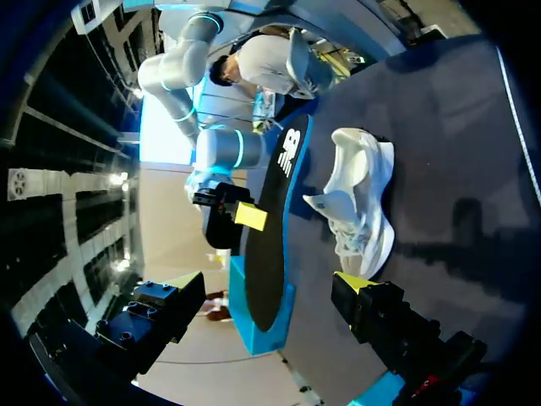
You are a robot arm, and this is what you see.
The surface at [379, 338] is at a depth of 4.4 centimeters.
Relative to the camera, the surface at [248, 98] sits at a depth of 182.5 centimeters.
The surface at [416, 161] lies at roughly 23.0 centimeters from the camera.
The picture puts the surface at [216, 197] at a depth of 26.2 centimeters.
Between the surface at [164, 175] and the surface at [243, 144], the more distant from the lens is the surface at [164, 175].
